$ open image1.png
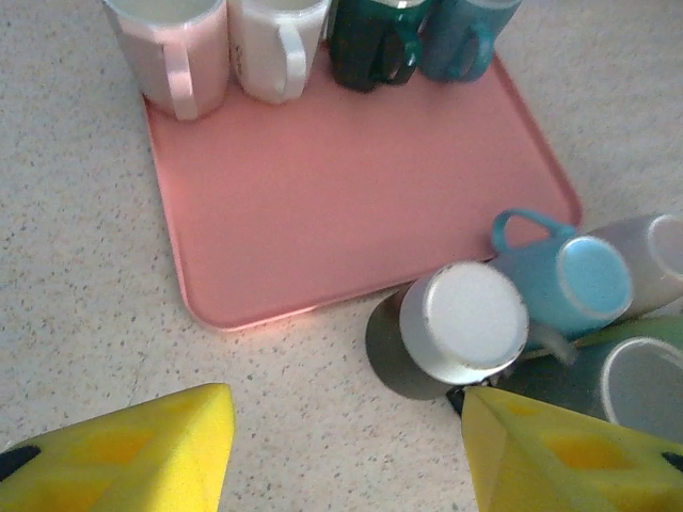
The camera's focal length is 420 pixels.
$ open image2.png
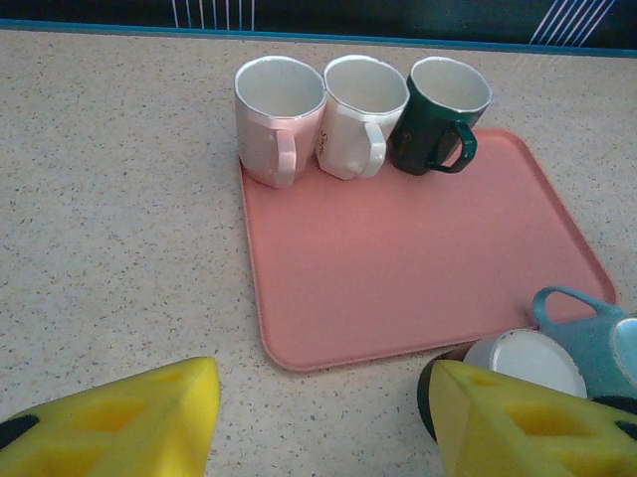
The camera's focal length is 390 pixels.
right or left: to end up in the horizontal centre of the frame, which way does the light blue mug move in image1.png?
Left

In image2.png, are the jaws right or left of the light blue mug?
Left

